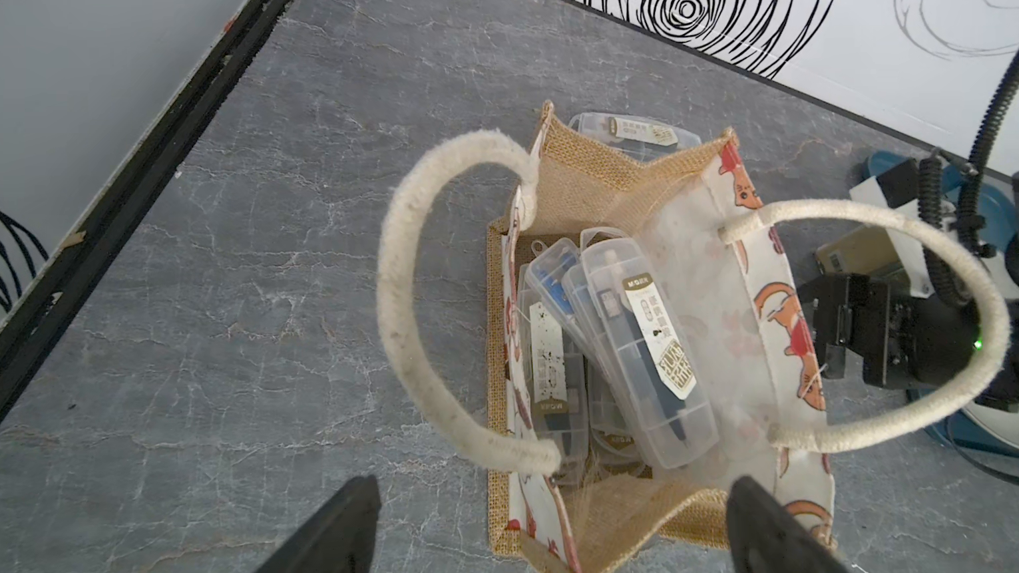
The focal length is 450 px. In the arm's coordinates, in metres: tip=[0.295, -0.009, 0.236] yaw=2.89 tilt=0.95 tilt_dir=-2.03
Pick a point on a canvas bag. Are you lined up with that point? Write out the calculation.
Canvas bag: pixel (617, 186)
Spot straight below the gripper: (458, 477)
Gap right in the picture ~ 0.072 m
Gap up in the picture ~ 0.149 m
Picture right, in the arm's axes = (cos(yaw), sin(yaw)) = (cos(2.89), sin(2.89)) = (-0.969, 0.249)
Picture up, in the arm's axes = (-sin(yaw), cos(yaw)) = (-0.249, -0.969)
Move = gap right * picture right + gap up * picture up = 0.072 * (-0.969, 0.249) + 0.149 * (-0.249, -0.969) = (-0.107, -0.126) m
Target = tip + move = (0.295, -0.009) + (-0.107, -0.126) = (0.188, -0.135) m
Length of the move = sqrt((-0.107)**2 + (-0.126)**2) = 0.165 m
Lined up (within 0.02 m)? 0.165 >= 0.02, so no
